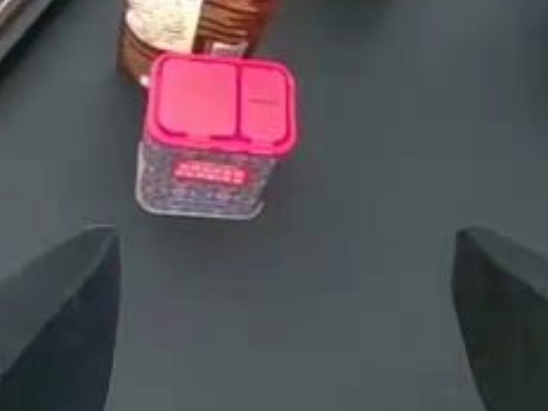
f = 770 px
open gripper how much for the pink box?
6.5 centimeters.

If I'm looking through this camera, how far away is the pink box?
33.4 centimeters.

